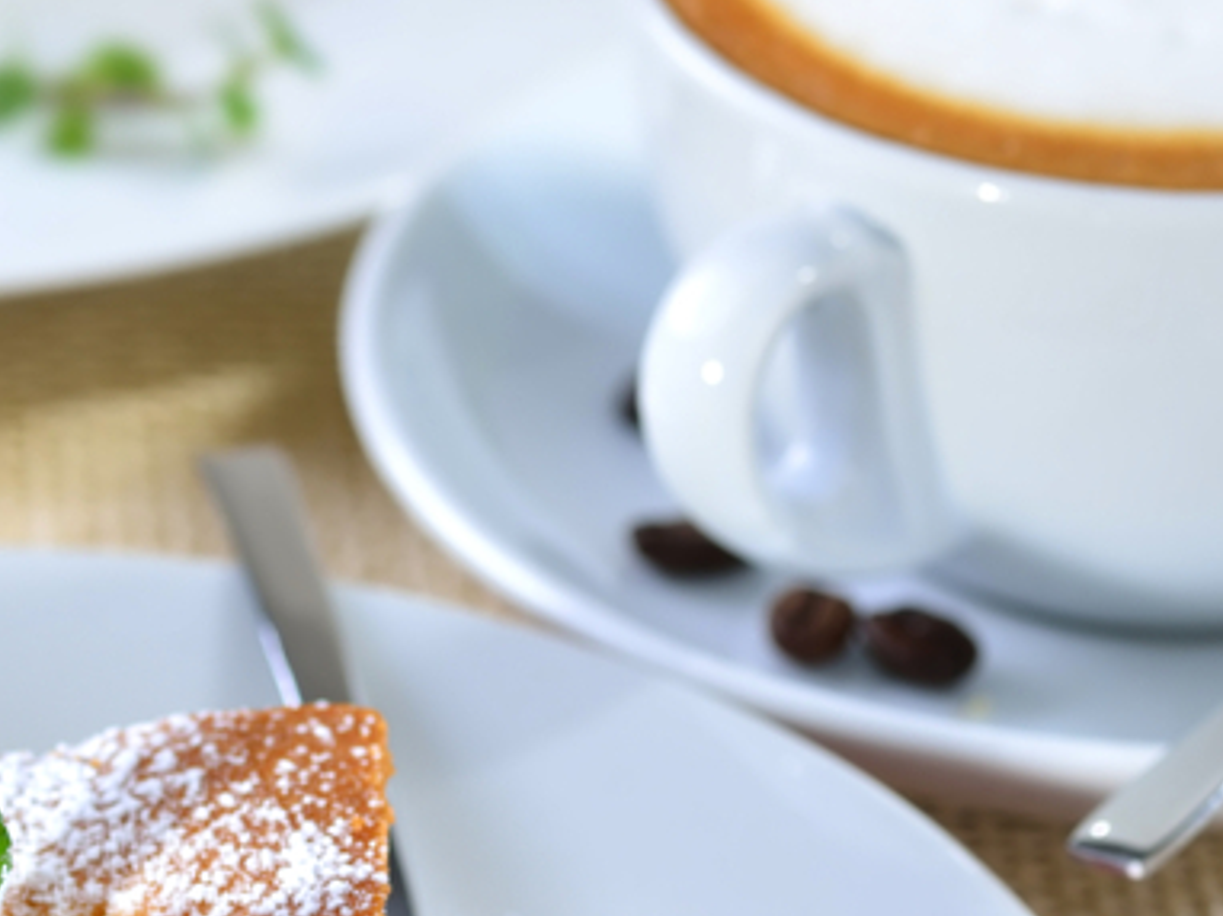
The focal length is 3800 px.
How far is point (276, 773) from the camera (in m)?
0.323
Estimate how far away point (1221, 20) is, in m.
0.375
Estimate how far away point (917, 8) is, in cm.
38.6
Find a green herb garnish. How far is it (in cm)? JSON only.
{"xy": [145, 94], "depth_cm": 51.0}
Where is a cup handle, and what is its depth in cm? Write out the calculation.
Position in the image: (801, 414)
Endpoints: (747, 225), (846, 571)
Apparent size = sqrt((846 - 747)**2 + (571 - 225)**2) = 360 px
Real size ~ 3.6 cm
Distance = focal length * real size / apparent size = 3800 * 3.6 / 360 = 38.0 cm
